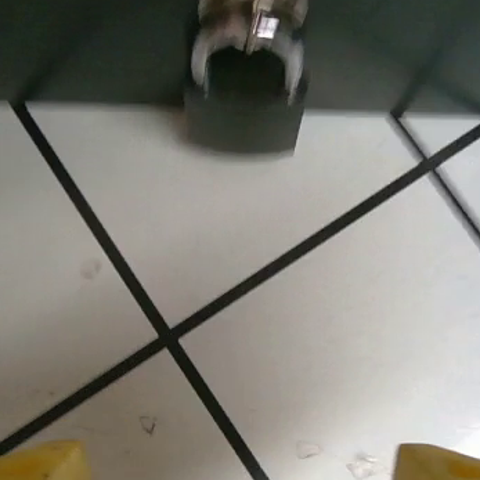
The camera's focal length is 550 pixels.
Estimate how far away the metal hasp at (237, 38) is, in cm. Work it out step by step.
Physical size ≈ 2.7 cm
Edge pixels: (188, 33), (303, 46)
Size in the image = sqrt((303 - 188)^2 + (46 - 33)^2) = 116 px
Depth = focal length * physical size / size in the image = 550 * 2.7 / 116 = 12.8 cm
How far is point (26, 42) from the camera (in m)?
0.133
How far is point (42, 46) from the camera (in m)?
0.135
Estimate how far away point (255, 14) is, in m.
0.116
